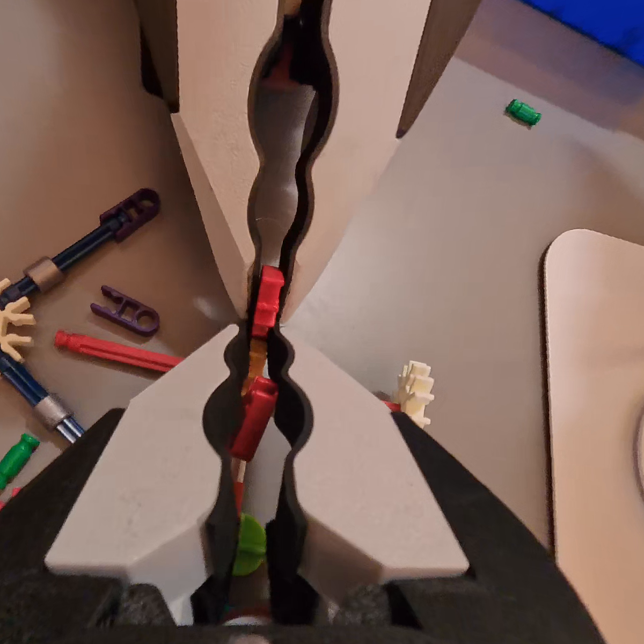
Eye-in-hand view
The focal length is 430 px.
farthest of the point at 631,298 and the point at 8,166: The point at 631,298
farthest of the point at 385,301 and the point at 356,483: The point at 385,301
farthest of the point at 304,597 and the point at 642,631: The point at 642,631
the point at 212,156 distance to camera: 12 centimetres
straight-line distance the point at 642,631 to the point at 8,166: 31 centimetres
